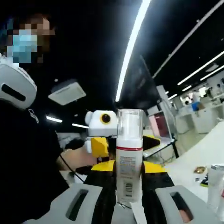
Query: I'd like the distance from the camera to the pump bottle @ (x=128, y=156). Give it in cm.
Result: The depth is 9.3cm.
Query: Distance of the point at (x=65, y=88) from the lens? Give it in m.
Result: 2.390m or so.
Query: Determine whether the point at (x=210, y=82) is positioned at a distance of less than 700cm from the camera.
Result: Yes.
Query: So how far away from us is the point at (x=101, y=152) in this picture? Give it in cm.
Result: Maybe 12.7cm.
